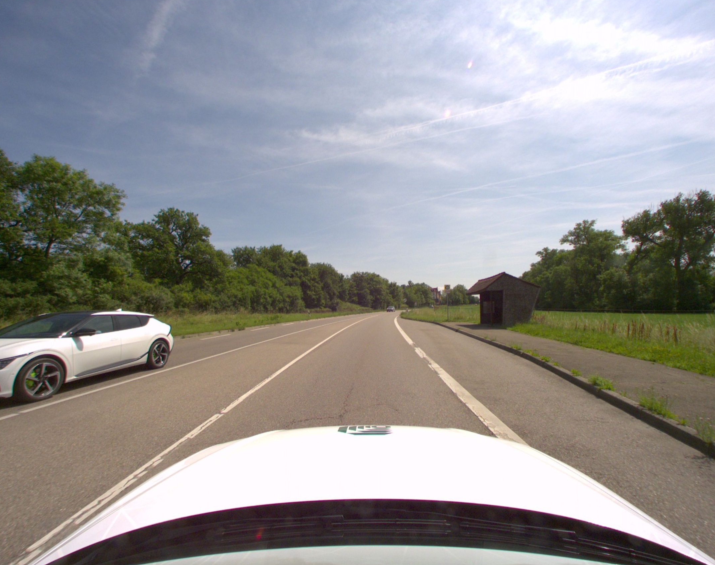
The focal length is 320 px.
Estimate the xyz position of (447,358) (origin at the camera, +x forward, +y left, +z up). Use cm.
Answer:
(912, -257, -216)

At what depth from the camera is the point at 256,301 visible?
39776 millimetres

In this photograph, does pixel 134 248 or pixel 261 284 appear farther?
pixel 261 284

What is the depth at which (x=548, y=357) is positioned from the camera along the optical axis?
7.58m

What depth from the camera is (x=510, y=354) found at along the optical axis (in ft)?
31.2

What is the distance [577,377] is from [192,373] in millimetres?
8219

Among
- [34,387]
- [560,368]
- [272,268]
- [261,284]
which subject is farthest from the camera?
[272,268]

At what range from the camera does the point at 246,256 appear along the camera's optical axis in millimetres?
51360

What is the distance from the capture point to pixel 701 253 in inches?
3013

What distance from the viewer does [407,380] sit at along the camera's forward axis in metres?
6.24

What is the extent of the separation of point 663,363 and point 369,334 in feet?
39.7

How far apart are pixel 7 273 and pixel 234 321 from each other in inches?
574

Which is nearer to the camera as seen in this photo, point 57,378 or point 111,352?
point 57,378

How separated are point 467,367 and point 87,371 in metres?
8.13

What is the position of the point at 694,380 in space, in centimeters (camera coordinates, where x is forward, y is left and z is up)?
(532, -569, -165)

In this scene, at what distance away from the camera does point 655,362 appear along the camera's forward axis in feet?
23.7

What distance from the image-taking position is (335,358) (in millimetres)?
9582

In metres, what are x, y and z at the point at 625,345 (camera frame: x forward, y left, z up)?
(9.03, -7.63, -1.79)

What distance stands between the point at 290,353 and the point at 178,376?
3985 mm

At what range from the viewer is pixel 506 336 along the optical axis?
13.2m

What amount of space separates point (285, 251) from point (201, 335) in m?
39.5

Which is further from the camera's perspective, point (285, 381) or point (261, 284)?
point (261, 284)

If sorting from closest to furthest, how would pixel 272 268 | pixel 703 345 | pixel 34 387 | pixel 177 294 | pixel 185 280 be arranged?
pixel 34 387 → pixel 703 345 → pixel 177 294 → pixel 185 280 → pixel 272 268
